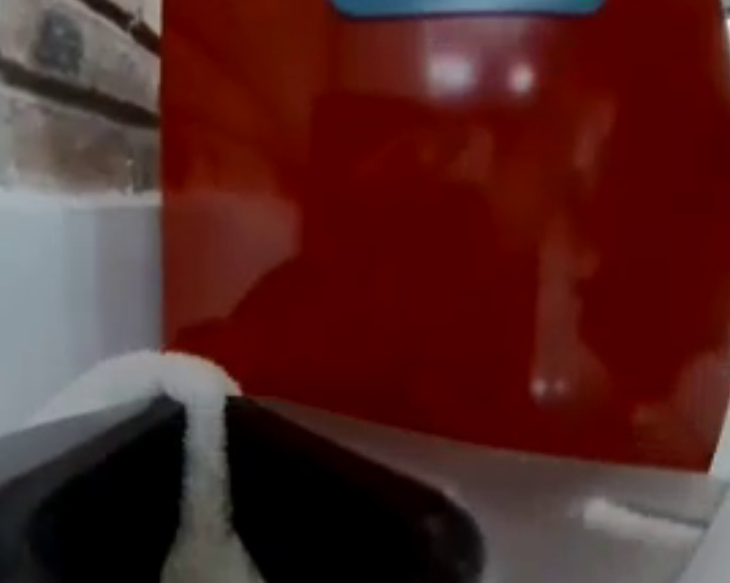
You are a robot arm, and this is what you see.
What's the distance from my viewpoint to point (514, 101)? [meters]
0.102

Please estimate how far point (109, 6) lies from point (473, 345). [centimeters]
25.7

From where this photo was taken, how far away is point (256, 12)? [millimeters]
96

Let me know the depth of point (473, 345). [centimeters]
11.8

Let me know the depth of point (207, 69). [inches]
3.9

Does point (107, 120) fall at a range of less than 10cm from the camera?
no

